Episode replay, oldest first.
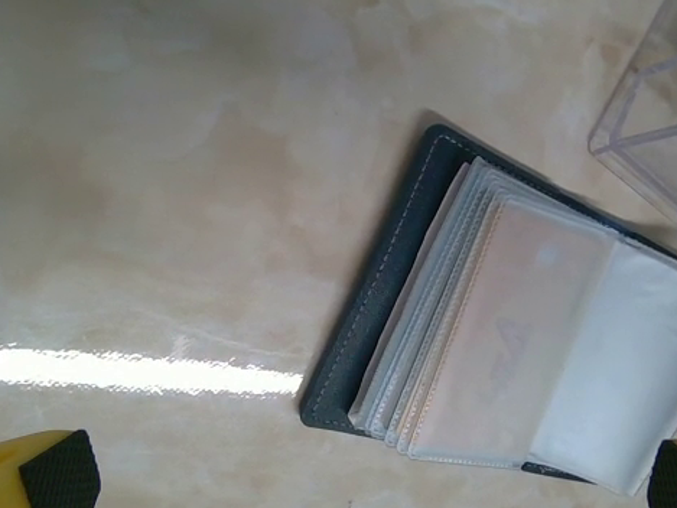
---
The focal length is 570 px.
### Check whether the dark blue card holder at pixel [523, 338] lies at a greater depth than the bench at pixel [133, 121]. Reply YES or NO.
YES.

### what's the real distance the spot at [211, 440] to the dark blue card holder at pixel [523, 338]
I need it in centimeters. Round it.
The distance separating the spot at [211, 440] and the dark blue card holder at pixel [523, 338] is roughly 11 centimeters.

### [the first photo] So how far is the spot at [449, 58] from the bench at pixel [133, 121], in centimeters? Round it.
In the real scene, the spot at [449, 58] and the bench at pixel [133, 121] are separated by 9 centimeters, point to point.

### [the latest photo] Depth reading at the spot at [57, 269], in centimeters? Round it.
The spot at [57, 269] appears at a camera distance of 15 centimeters.

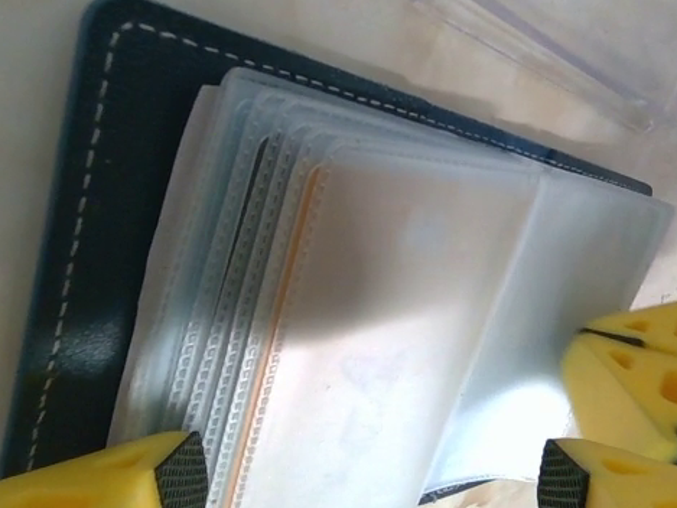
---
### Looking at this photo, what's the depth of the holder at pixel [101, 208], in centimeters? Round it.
From the viewpoint of this photo, the holder at pixel [101, 208] is 8 centimeters away.

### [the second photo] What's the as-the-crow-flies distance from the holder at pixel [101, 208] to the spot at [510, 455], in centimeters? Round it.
A straight line from the holder at pixel [101, 208] to the spot at [510, 455] would be 13 centimeters long.

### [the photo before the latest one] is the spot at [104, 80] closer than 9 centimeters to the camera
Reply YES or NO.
NO.

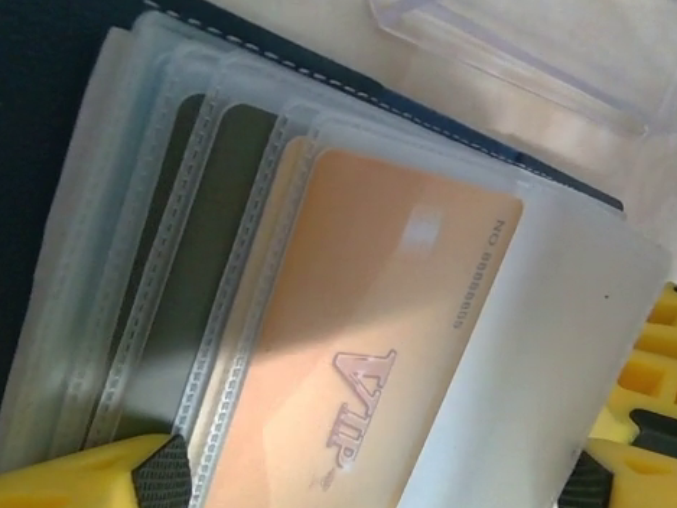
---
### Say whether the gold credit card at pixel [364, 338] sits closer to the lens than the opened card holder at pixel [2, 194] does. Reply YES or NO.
NO.

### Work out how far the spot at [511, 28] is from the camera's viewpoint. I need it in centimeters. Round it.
Along the camera's viewing axis, the spot at [511, 28] is 11 centimeters out.

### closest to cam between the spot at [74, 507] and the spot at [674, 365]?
The spot at [74, 507] and the spot at [674, 365] differ in depth, and the closer of them is the spot at [74, 507].

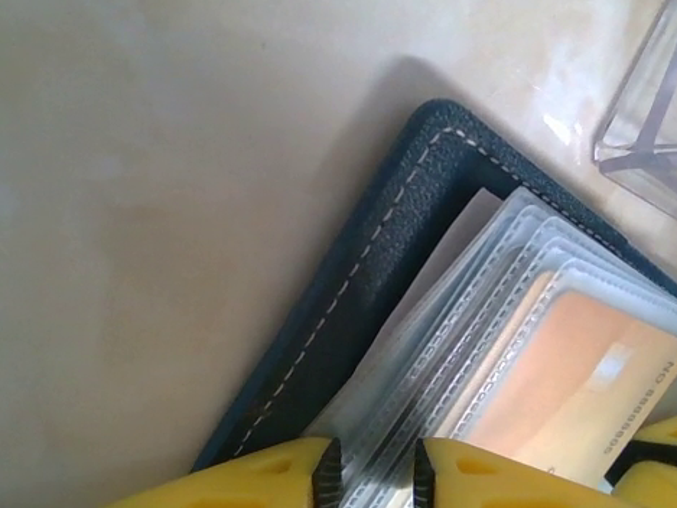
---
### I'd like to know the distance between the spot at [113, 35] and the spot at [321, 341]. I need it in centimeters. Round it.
The spot at [321, 341] lies at a distance from the spot at [113, 35] of about 5 centimeters.

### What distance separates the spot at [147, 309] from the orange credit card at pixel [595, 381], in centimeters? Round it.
Measured in 3D, the distance from the spot at [147, 309] to the orange credit card at pixel [595, 381] is 8 centimeters.

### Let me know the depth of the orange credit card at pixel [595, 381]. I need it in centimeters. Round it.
The depth of the orange credit card at pixel [595, 381] is 11 centimeters.

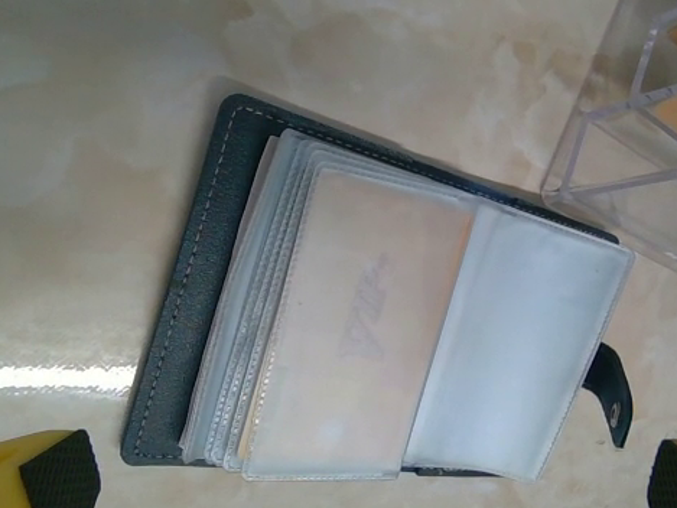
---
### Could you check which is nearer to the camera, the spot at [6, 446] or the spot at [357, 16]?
Between the spot at [6, 446] and the spot at [357, 16], the one that comes first in depth is the spot at [6, 446].

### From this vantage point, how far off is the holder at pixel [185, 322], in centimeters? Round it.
The distance from the camera to the holder at pixel [185, 322] is 16 centimeters.

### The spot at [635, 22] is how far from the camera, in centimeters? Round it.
The picture puts the spot at [635, 22] at a depth of 20 centimeters.

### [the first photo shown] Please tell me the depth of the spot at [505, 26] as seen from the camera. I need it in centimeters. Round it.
The spot at [505, 26] lies at roughly 18 centimeters from the camera.

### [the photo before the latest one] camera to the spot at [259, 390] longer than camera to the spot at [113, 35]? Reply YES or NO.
YES.

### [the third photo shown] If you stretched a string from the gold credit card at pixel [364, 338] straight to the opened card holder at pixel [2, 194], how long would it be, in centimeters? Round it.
The opened card holder at pixel [2, 194] lies at a distance from the gold credit card at pixel [364, 338] of about 6 centimeters.

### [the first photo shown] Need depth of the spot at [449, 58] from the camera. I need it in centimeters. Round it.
The estimated depth of the spot at [449, 58] from the camera is 17 centimeters.

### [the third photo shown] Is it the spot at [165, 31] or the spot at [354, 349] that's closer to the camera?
Of the two, the spot at [165, 31] and the spot at [354, 349], the one nearest the camera is the spot at [165, 31].

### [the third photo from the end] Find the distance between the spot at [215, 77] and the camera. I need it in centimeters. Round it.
Along the camera's viewing axis, the spot at [215, 77] is 7 centimeters out.

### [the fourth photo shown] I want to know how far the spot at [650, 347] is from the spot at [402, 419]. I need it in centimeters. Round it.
From the spot at [650, 347] to the spot at [402, 419] it is 6 centimeters.

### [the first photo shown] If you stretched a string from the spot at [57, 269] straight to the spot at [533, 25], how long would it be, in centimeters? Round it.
Between the spot at [57, 269] and the spot at [533, 25], the distance is 16 centimeters.

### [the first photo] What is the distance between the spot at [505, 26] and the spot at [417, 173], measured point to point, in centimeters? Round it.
The segment joining the spot at [505, 26] and the spot at [417, 173] has a length of 5 centimeters.

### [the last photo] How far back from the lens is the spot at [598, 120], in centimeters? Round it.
The camera is separated from the spot at [598, 120] by 20 centimeters.

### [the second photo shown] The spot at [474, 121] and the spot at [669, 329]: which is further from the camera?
Depth comparison of the spot at [474, 121] and the spot at [669, 329]: the farther is the spot at [669, 329].

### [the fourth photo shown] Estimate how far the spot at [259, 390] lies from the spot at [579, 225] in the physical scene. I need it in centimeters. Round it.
As the crow flies, the spot at [579, 225] to the spot at [259, 390] is 6 centimeters.

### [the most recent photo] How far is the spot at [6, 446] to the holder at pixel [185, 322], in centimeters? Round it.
A string stretched from the spot at [6, 446] to the holder at pixel [185, 322] would measure 7 centimeters.

